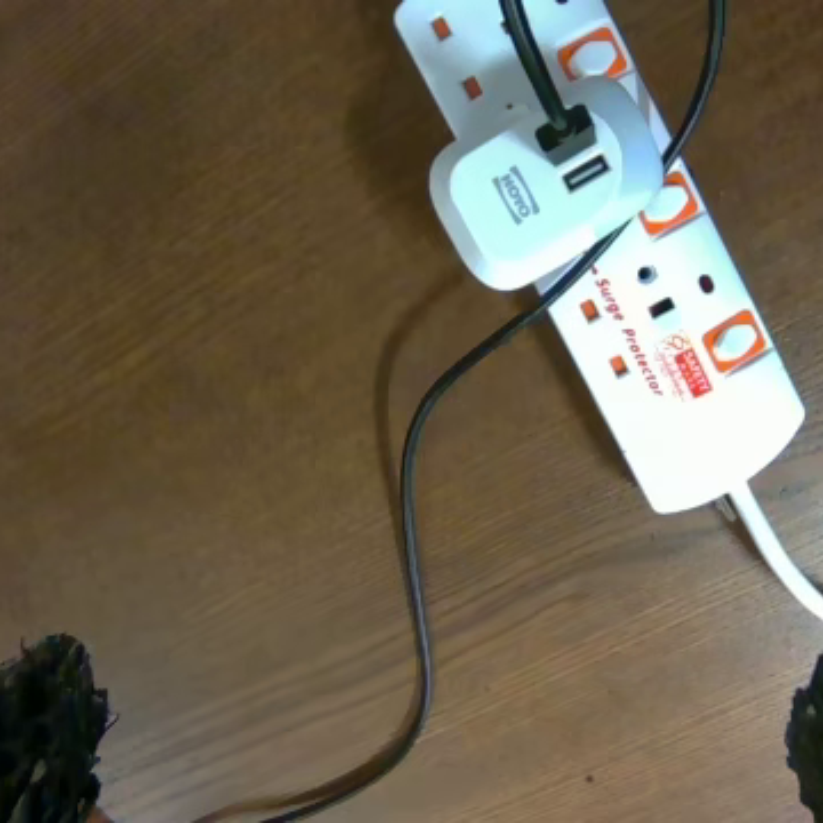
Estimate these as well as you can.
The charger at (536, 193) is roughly 4.5 centimetres across.
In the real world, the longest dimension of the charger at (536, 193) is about 6.8 centimetres.
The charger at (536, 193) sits 22.6 centimetres from the camera.
